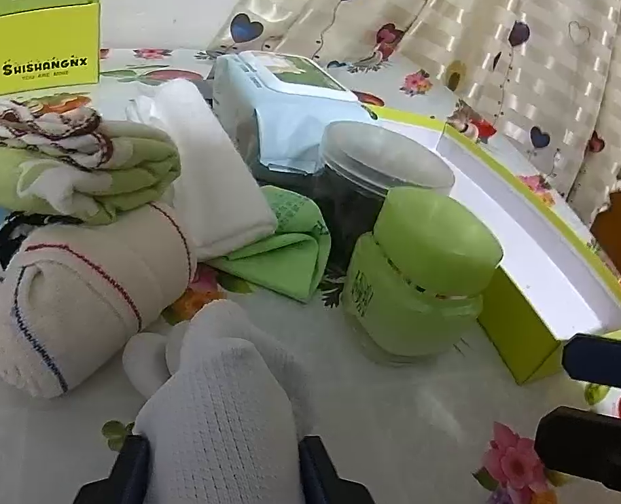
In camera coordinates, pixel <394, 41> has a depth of 63.7 cm.
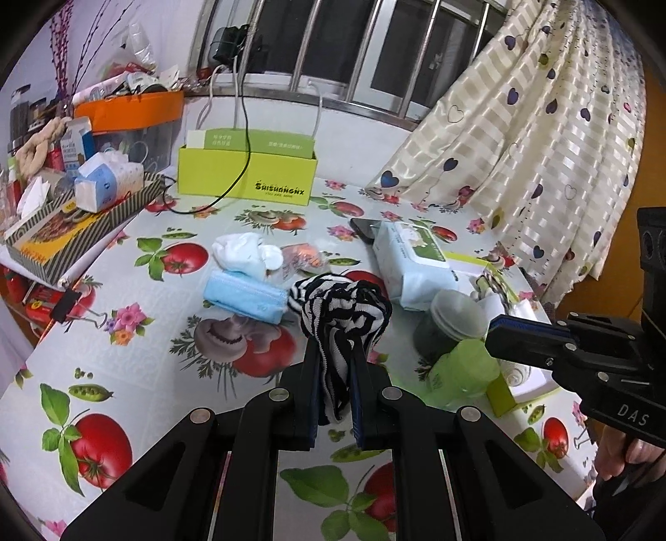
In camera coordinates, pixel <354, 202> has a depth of 56.6 cm.
